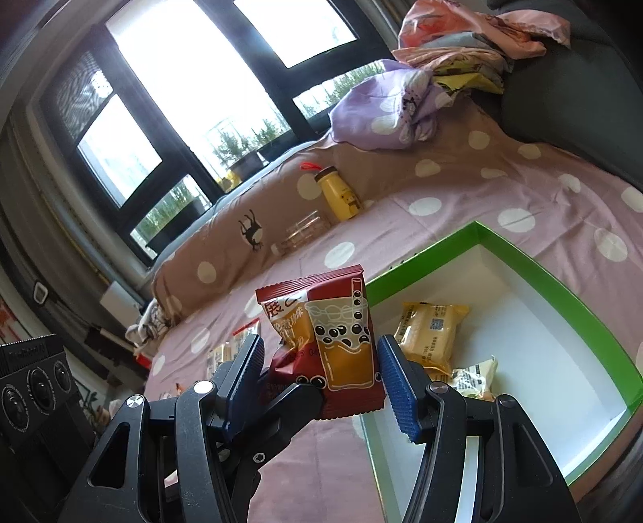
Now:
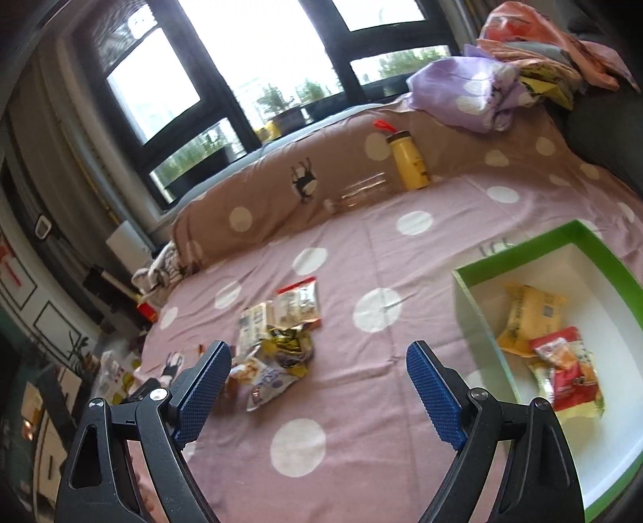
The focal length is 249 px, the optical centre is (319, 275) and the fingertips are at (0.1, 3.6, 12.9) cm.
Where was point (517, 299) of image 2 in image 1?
[405, 317]
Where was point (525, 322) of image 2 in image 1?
[407, 340]
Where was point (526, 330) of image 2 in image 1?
[407, 347]
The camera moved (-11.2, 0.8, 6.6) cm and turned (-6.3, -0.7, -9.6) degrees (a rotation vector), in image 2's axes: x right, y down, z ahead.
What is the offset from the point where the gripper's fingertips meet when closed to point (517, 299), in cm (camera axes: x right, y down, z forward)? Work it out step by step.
Match in image 1: (405, 317)
Lens distortion: too large to triangulate
Estimated depth ≈ 19.2 cm
Right of the camera ≈ 20.1 cm
Down from the camera ≈ 2.4 cm
From the fingertips = (right, down, depth) - fingertips = (20.1, 2.4, 19.2) - (0.1, 3.6, 12.9) = (20.0, -1.2, 6.3) cm
If I closed now, would that point be between the fingertips? no
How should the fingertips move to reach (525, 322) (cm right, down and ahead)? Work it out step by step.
Match in image 1: (407, 340)
Lens distortion: too large to triangulate
Estimated depth ≈ 17.1 cm
Right of the camera ≈ 19.4 cm
Down from the camera ≈ 4.5 cm
From the fingertips = (right, down, depth) - fingertips = (19.4, 4.5, 17.1) - (0.1, 3.6, 12.9) = (19.3, 0.9, 4.2) cm
If I closed now, would that point be between the fingertips? no
